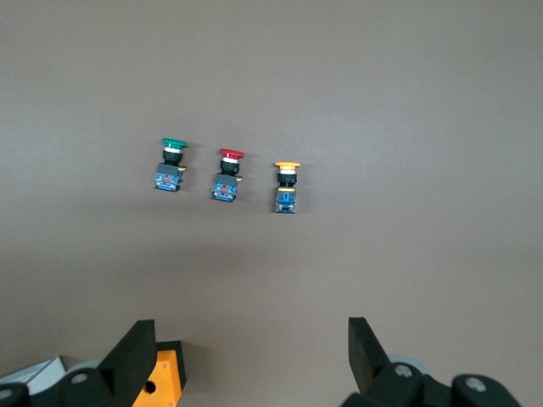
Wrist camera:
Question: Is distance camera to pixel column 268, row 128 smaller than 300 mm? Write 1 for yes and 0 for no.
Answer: 0

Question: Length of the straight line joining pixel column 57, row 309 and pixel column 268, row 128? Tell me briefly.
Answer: About 468 mm, straight-line.

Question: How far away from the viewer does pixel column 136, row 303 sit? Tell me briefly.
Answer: Around 549 mm.

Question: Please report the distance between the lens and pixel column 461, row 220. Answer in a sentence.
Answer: That's 525 mm.

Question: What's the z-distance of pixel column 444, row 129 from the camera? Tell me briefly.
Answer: 510 mm or so.

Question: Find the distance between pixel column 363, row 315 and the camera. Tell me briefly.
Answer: About 545 mm from the camera.

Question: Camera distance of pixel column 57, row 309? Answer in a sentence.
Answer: The camera is 552 mm from pixel column 57, row 309.

